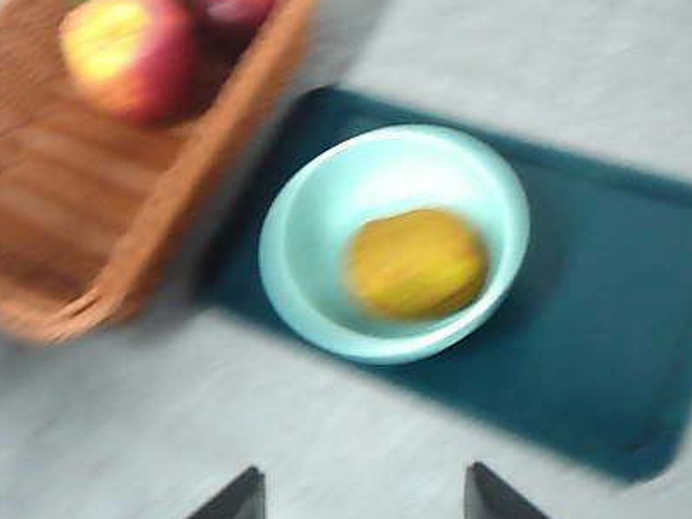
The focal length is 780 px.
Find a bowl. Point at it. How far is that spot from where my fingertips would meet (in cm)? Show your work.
Where the fingertips would meet: pixel (367, 491), depth ≈ 12.3 cm
Bowl: pixel (383, 175), depth ≈ 40.9 cm
Forward = object depth − fingertip depth = 40.9 − 12.3 = 28.6 cm
Right of the fingertips ≈ 1.0 cm
Down from the fingertips ≈ -9.7 cm
Total distance = √(forward² + right² + down²) = √(28.6² + 1.0² + (-9.7)²) = 30.2 cm
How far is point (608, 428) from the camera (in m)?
0.36
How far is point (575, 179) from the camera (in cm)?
42.0
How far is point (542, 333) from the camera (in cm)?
38.8
